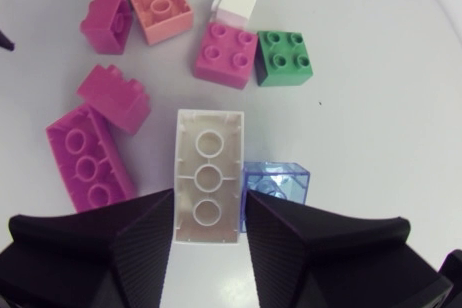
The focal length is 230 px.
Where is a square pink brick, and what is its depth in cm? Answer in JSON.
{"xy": [229, 44], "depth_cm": 12.4}
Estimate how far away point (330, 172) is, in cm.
13.8
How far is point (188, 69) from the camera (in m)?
0.139
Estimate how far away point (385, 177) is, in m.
0.143
